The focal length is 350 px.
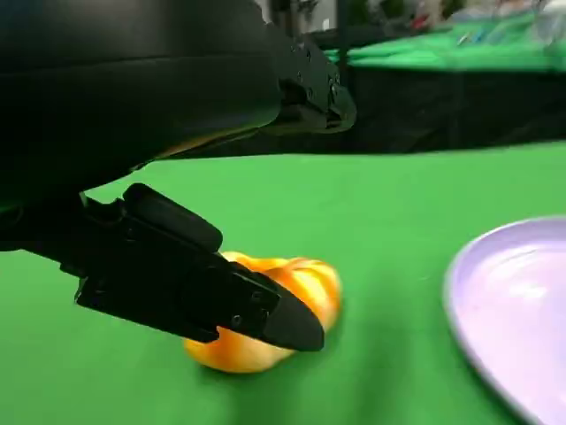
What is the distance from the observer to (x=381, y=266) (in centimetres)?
28.5

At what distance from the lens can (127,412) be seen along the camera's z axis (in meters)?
0.195

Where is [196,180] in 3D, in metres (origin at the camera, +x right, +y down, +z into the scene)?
(-0.135, -0.050, 0.518)

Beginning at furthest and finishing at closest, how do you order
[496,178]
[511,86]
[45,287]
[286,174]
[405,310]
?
[511,86] → [286,174] → [496,178] → [45,287] → [405,310]

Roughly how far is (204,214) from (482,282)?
292mm

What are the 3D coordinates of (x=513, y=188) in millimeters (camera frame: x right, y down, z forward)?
(247, -28, 378)

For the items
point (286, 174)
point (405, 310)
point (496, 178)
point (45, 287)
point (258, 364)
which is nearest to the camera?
point (258, 364)

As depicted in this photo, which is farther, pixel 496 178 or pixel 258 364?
pixel 496 178

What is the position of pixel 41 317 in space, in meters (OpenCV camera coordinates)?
(-0.199, 0.084, 0.278)

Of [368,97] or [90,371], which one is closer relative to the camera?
[90,371]

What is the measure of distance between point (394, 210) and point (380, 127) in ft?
1.579

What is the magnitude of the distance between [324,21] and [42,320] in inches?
45.97

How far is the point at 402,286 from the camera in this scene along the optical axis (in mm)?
261

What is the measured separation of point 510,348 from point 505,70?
68.6 centimetres

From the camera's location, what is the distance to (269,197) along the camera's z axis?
436 millimetres

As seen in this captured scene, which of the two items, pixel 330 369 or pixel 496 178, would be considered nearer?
pixel 330 369

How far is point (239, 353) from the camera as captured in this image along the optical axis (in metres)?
0.189

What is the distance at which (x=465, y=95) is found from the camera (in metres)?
0.725

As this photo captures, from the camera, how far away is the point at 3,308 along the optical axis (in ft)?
0.967

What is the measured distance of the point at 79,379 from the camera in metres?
0.219

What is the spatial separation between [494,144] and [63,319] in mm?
826

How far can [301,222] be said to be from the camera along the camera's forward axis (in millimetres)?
367

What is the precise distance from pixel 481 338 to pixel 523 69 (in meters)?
0.694
